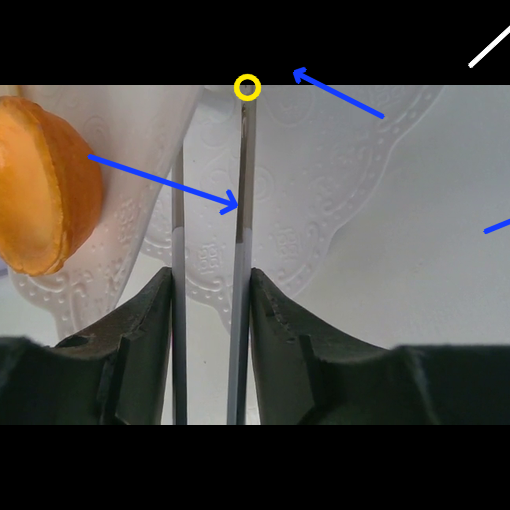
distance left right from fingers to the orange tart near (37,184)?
left: 5.8 centimeters

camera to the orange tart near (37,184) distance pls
11.2 centimeters

